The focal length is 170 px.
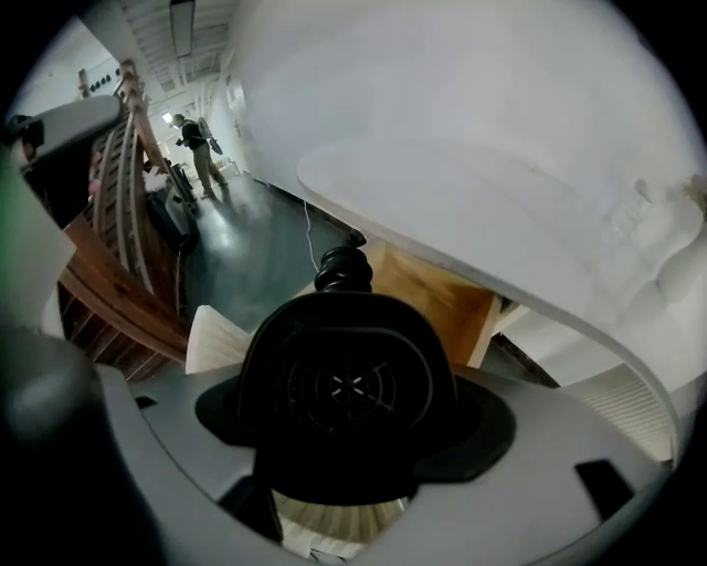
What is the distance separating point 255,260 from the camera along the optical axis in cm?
130.1

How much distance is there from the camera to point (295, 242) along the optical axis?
136.2 centimetres

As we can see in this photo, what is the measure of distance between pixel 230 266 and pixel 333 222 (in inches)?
39.66

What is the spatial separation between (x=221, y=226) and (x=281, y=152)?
3.810ft

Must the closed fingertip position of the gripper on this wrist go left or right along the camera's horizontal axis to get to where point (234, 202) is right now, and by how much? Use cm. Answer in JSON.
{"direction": "left", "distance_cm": 174.8}

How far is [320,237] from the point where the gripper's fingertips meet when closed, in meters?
1.333

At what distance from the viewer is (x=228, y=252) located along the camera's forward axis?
140.9cm

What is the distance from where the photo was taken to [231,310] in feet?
3.408

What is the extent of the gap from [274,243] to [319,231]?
42.3cm

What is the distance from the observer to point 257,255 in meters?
1.331

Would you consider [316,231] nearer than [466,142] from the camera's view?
No

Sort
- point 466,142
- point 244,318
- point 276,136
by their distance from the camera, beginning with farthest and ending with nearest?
point 276,136 > point 244,318 > point 466,142

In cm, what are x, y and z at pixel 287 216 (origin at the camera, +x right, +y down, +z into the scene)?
(-66.2, -66.5, 162.2)

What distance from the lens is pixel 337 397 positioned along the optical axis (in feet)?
0.256

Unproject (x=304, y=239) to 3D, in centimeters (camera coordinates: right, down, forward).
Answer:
(-39.7, -34.3, 136.9)

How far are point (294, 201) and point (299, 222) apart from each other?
481 mm

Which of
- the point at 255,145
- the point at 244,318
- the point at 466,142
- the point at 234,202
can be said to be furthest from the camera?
the point at 234,202

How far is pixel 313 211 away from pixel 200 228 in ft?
5.578

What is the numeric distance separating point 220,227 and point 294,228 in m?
1.134

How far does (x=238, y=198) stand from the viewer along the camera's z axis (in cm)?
216.3

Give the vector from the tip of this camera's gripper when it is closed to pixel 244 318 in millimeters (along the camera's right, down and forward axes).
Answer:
(-709, 213, 889)

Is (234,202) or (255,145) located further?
(234,202)

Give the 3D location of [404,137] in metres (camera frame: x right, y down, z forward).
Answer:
(0.220, -0.579, 0.539)

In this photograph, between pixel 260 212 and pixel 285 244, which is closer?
pixel 285 244

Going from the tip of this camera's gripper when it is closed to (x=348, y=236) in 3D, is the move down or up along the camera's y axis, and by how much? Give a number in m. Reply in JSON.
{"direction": "up", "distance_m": 0.406}

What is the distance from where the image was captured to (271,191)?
2.093m

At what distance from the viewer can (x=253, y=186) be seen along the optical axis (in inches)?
93.69
